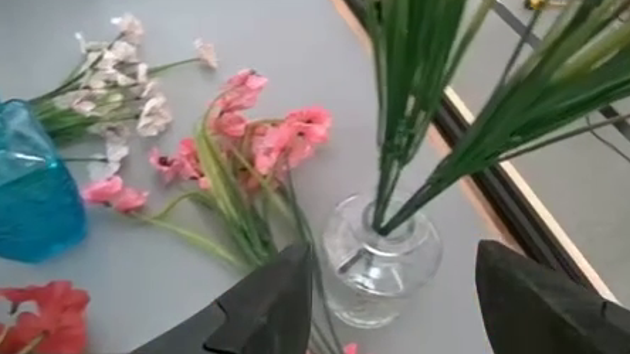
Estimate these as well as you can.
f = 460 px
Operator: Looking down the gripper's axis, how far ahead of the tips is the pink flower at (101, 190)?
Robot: around 0.216 metres
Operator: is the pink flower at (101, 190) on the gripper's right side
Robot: no
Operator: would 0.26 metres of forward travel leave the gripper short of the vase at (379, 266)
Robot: no
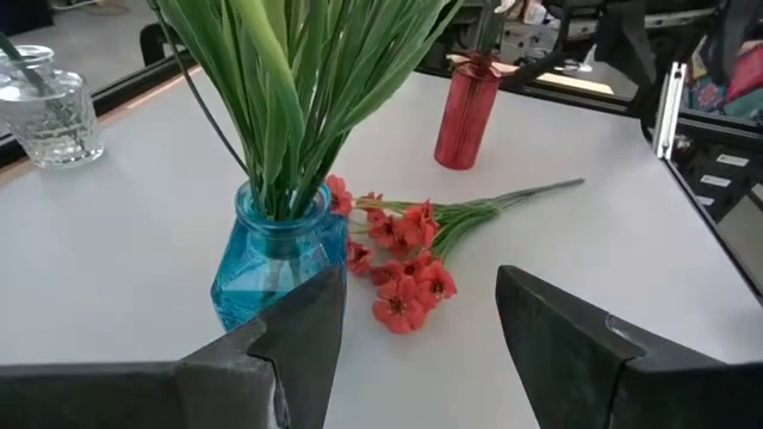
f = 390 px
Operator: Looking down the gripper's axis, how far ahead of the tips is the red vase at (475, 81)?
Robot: around 0.333 metres
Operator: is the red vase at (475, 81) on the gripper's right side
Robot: yes
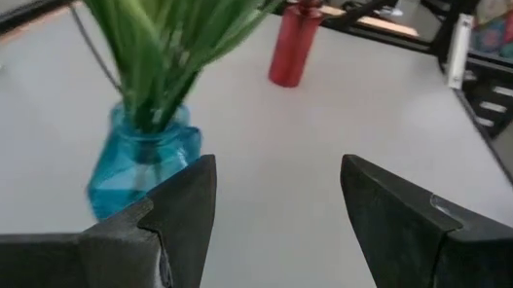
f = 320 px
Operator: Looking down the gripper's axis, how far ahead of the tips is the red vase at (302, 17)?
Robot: around 0.344 metres
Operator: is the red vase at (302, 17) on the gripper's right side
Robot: yes
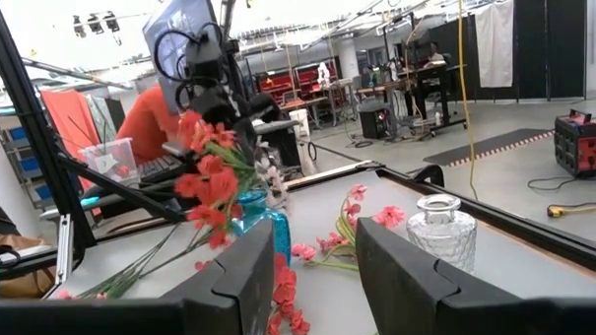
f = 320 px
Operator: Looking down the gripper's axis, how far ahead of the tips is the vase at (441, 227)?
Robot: around 0.211 metres
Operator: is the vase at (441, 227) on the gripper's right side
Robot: yes
